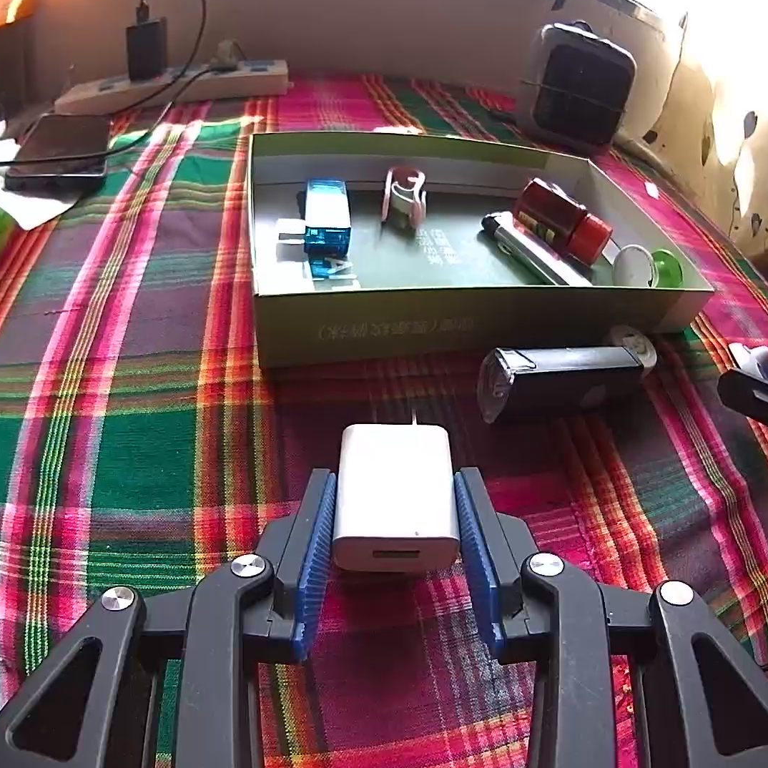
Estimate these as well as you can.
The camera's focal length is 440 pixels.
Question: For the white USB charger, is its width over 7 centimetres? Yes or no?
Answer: no

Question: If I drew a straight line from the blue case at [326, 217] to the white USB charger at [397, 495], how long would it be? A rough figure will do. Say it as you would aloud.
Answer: fourteen centimetres

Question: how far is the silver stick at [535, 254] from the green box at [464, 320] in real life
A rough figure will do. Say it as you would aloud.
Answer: nine centimetres

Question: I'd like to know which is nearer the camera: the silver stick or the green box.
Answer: the green box

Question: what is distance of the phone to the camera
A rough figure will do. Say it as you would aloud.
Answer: twenty-two centimetres

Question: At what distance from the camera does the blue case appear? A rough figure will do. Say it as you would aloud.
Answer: twenty centimetres

